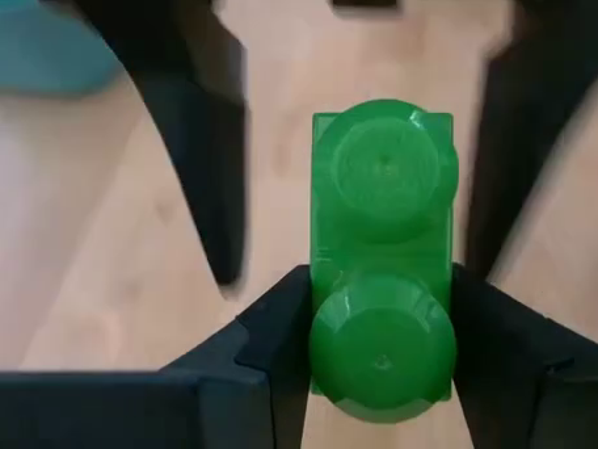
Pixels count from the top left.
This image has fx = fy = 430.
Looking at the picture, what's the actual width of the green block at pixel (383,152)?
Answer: 2.8 cm
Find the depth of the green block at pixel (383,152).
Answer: 7.9 cm
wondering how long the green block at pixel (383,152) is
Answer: 5.9 cm
